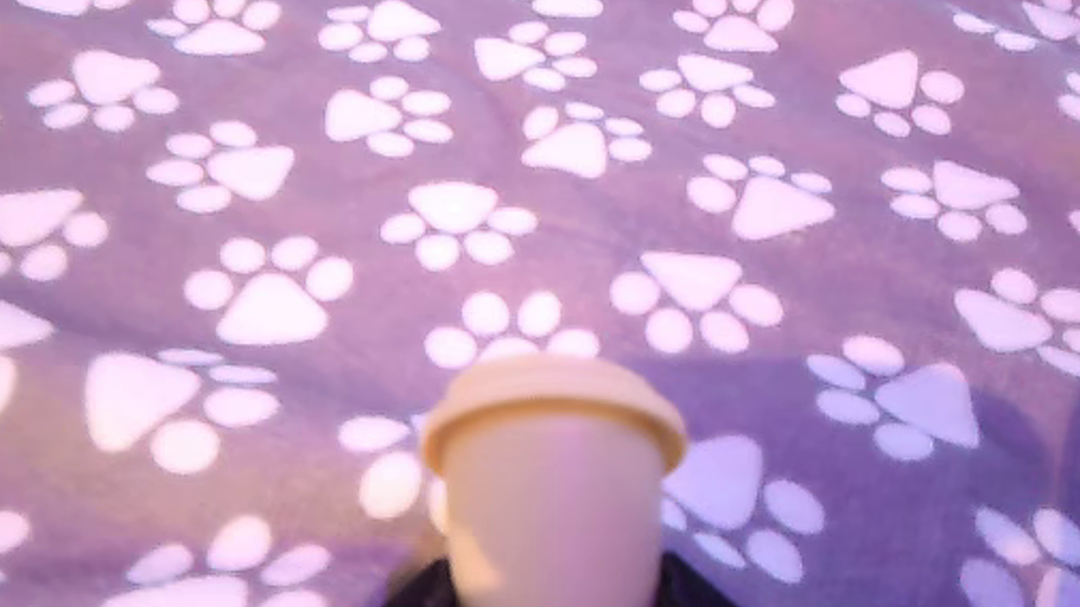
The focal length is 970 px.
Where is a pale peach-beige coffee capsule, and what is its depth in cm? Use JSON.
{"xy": [550, 539], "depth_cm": 11.3}
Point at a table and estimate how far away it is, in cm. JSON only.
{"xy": [253, 174], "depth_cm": 22.4}
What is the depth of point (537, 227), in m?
0.215
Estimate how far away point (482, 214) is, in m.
0.217
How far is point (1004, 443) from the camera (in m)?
0.179
